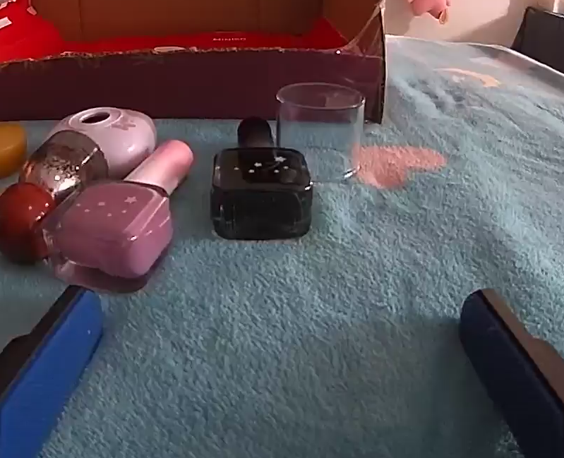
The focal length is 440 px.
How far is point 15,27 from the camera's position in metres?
0.361

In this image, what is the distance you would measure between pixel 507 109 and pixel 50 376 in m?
0.304

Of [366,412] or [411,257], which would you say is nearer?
[366,412]

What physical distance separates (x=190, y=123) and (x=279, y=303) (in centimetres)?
14.2

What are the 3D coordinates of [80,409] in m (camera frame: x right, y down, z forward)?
(-0.046, 0.043, 0.086)

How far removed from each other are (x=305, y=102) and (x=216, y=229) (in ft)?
0.217

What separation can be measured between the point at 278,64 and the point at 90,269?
138 mm

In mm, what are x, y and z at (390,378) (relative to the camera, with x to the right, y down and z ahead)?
(26, 37, 98)

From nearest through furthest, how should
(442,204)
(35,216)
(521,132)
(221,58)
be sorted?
(35,216) < (442,204) < (221,58) < (521,132)

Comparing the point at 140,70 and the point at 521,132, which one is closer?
the point at 140,70

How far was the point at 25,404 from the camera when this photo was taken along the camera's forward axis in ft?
0.224

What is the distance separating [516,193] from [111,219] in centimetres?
16.3

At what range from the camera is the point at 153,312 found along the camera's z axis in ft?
0.376

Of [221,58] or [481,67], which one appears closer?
[221,58]

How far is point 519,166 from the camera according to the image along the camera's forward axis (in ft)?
0.642

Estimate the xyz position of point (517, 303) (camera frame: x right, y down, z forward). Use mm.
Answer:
(71, 25, 117)

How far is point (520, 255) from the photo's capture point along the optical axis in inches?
5.34

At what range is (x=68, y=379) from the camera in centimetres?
8.6

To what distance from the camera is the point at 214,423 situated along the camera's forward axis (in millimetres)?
87

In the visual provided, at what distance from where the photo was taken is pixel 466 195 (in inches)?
6.65

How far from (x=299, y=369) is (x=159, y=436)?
3.7cm

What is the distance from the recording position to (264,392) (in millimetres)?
95

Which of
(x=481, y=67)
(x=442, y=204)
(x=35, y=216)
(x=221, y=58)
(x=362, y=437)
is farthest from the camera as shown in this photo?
(x=481, y=67)
